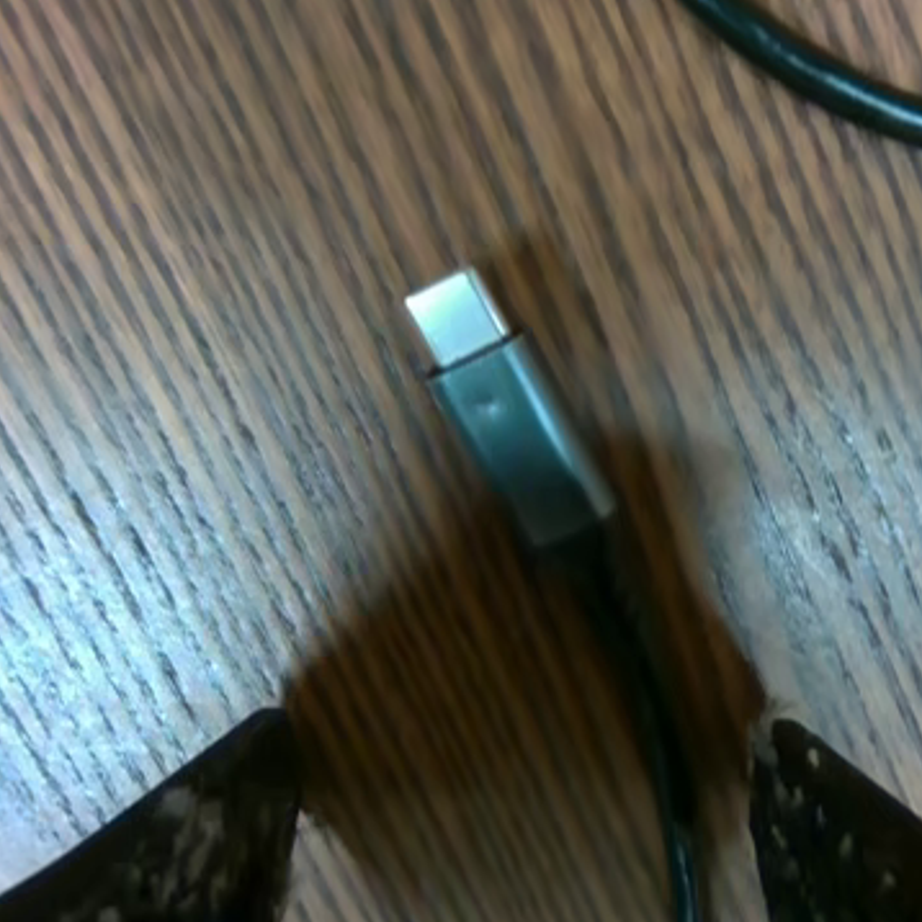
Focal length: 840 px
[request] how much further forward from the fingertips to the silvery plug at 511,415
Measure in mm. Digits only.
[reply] 8
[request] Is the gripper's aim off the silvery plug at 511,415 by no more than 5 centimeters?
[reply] Yes.
